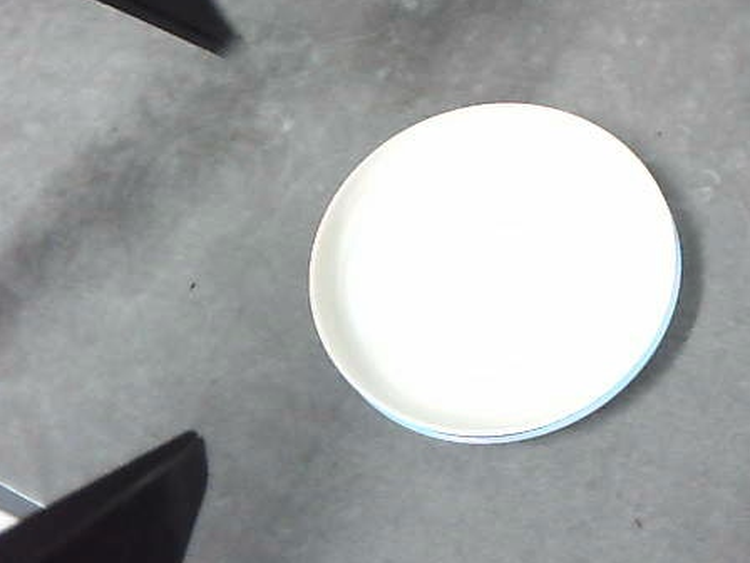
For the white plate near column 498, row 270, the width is 0.202 metres.
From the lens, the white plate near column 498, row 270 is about 0.440 metres away.
